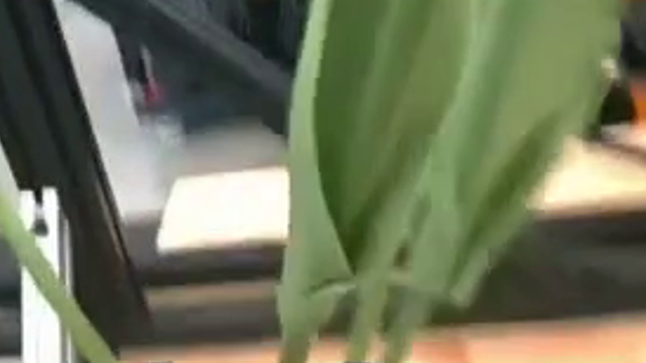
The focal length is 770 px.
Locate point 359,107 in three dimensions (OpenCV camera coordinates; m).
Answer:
(0.004, -0.010, 0.109)

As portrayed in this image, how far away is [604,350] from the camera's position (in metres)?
0.37

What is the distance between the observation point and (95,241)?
362 millimetres

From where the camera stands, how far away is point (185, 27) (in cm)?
31.1

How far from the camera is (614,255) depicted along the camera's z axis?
1.276 ft

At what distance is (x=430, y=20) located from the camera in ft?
0.34

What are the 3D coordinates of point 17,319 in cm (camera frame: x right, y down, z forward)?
(-17.6, 7.9, 41.0)

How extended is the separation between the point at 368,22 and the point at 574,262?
0.31m

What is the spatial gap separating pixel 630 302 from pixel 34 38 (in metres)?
0.30

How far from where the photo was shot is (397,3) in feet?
0.34

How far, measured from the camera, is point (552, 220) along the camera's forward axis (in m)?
0.42

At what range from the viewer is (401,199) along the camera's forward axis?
116 mm

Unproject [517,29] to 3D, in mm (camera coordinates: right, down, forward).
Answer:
(22, -18, 98)

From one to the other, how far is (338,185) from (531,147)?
2.7 centimetres

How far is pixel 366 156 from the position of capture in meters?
0.11

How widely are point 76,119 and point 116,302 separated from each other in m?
0.10

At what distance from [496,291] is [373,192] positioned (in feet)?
0.94
